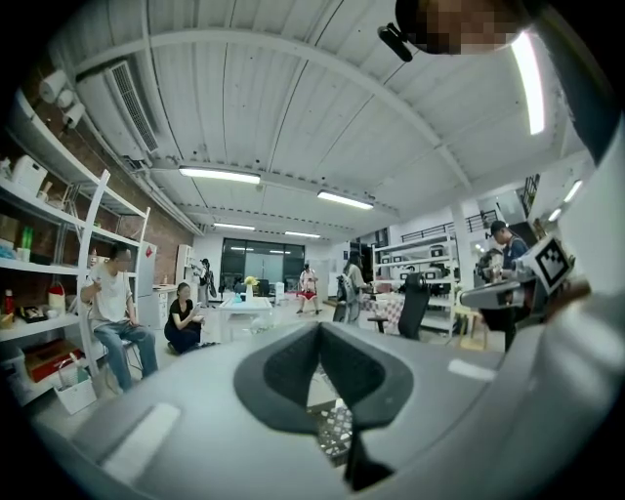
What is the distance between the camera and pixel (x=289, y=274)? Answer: About 539.7 cm.
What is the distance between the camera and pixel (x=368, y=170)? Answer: About 230.3 cm.
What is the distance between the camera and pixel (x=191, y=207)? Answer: About 329.7 cm.
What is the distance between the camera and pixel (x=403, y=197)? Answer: About 308.1 cm.
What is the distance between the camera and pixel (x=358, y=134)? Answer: About 159.4 cm.
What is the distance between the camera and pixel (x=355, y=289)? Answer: About 209.6 cm.
